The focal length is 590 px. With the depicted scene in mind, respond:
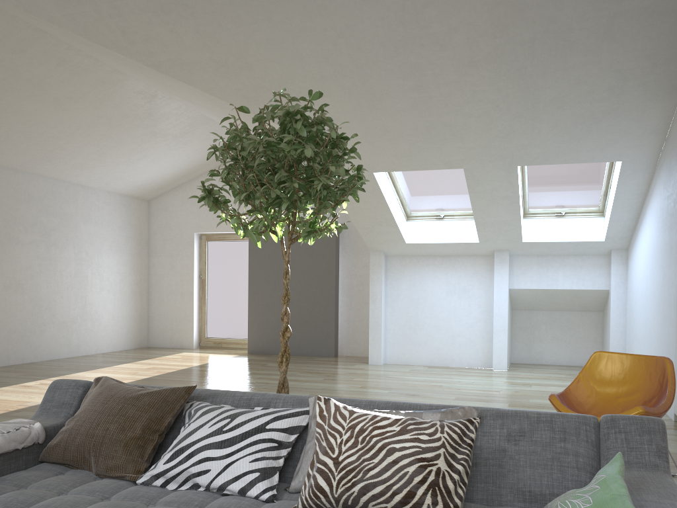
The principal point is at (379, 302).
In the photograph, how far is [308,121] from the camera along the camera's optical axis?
95.2 inches

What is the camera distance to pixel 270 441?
206 centimetres

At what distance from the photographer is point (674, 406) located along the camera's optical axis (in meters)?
5.12

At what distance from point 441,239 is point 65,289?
5921 millimetres

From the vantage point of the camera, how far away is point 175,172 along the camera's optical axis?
10.3m

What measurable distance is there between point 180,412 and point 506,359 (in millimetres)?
6516

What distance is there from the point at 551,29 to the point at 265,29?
2327mm

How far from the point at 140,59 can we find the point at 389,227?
375 centimetres

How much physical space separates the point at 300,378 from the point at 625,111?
15.3 ft

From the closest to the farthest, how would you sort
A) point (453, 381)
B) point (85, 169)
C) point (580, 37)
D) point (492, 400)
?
point (580, 37)
point (492, 400)
point (453, 381)
point (85, 169)

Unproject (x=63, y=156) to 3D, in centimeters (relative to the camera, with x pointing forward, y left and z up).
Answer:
(842, 453, 210)

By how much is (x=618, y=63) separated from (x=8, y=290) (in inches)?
320

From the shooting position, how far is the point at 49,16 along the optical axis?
506cm

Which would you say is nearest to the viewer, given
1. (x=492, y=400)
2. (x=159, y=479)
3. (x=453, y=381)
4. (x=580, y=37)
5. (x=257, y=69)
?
(x=159, y=479)

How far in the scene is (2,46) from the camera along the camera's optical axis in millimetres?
5924

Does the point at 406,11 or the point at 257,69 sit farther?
the point at 257,69

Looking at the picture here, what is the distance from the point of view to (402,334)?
8.93m

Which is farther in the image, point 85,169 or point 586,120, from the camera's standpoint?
point 85,169

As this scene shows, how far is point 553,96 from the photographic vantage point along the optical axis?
17.4ft

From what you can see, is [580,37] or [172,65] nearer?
[580,37]

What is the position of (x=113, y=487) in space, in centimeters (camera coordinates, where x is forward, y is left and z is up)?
(203, 92, -64)

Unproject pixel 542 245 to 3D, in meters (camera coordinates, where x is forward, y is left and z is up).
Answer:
(8.07, -2.25, 0.78)

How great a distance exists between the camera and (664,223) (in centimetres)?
566
